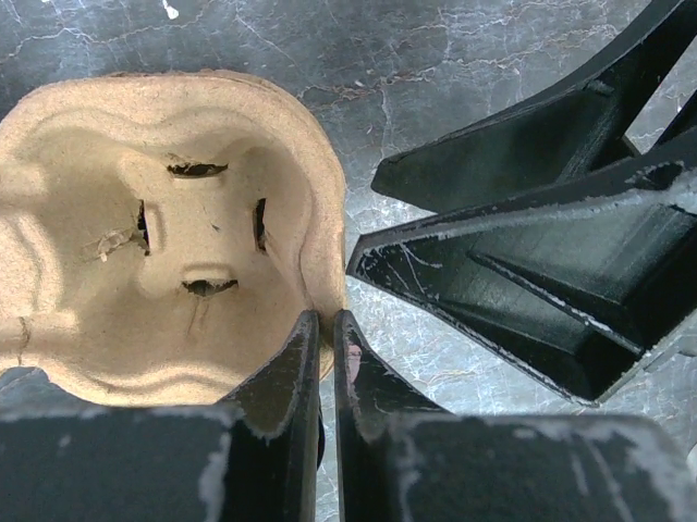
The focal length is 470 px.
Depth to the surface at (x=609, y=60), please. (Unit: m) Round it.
0.16 m
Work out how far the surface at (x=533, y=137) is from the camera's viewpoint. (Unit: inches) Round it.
7 in
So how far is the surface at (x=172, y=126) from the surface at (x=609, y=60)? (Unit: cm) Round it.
14 cm
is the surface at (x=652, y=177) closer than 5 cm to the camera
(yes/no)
no
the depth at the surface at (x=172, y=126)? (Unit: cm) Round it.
13 cm
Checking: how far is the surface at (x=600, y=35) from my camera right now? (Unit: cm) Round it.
24 cm
